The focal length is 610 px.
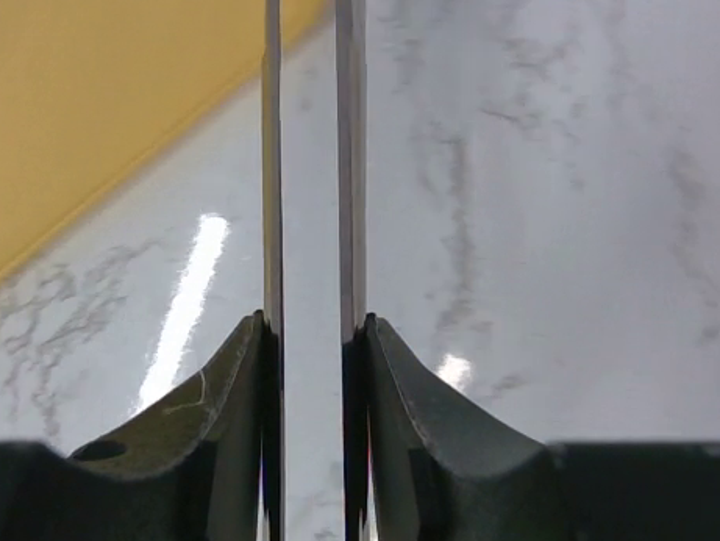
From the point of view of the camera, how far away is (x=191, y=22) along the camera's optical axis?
278 millimetres

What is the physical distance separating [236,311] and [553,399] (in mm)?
149

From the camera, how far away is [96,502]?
43 mm

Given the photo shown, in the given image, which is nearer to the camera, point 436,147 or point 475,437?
point 475,437

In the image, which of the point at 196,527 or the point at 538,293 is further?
the point at 538,293

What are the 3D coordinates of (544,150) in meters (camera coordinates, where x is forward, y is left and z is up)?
(0.273, -0.081, 0.053)

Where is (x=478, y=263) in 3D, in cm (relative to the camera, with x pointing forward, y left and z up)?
(27.7, -5.3, 0.3)

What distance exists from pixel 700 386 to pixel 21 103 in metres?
0.341

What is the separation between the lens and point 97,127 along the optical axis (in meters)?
0.284

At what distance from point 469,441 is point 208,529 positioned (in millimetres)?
33

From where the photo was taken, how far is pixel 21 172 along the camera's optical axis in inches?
11.34

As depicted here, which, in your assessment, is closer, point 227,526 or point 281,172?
point 227,526

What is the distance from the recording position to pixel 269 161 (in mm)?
281

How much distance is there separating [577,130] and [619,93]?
0.079 ft

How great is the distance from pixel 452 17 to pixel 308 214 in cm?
11.0

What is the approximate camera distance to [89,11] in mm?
282

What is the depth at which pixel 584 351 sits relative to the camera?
0.906 feet

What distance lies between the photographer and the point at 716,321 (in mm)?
272

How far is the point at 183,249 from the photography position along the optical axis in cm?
28.6

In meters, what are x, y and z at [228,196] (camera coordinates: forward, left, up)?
(0.284, 0.062, 0.035)

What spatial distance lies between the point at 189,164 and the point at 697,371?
24.5 centimetres
